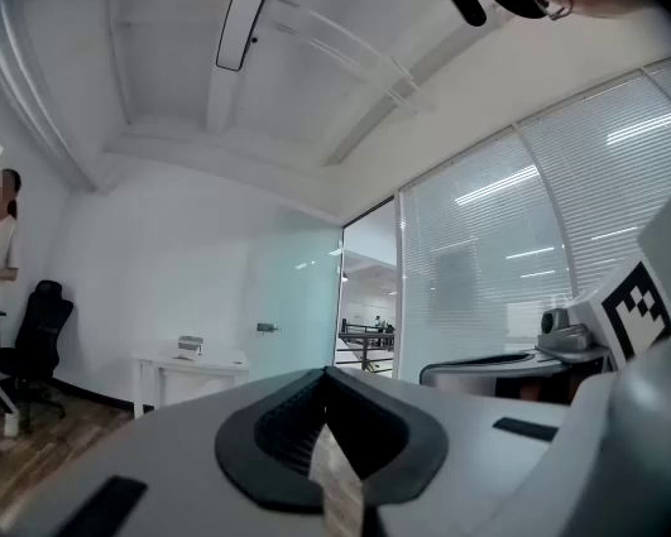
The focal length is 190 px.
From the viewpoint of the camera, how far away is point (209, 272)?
5.169 ft

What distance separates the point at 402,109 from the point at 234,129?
2.12m

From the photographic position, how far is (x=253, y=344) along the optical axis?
65.66 inches

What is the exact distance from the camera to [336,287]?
225.0cm

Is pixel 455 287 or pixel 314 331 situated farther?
pixel 314 331

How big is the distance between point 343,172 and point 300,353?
257.1cm

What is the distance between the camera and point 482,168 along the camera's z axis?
1.07m

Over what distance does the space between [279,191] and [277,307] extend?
4.795 feet

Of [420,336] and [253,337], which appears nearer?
[420,336]

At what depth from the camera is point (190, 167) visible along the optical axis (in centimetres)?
167.6

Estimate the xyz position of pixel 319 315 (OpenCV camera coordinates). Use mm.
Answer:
(-180, 522, 2073)

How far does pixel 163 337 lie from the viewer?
125.3cm

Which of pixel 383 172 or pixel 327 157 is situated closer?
pixel 383 172

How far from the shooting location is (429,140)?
1.54m

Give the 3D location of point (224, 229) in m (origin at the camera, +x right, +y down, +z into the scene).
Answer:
(-1.105, -0.403, 1.712)

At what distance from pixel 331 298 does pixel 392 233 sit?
1803 millimetres

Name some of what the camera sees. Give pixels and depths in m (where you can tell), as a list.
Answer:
- black chair (34, 332)
- white table (188, 365): 0.922 m

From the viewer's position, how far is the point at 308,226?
219.8 centimetres
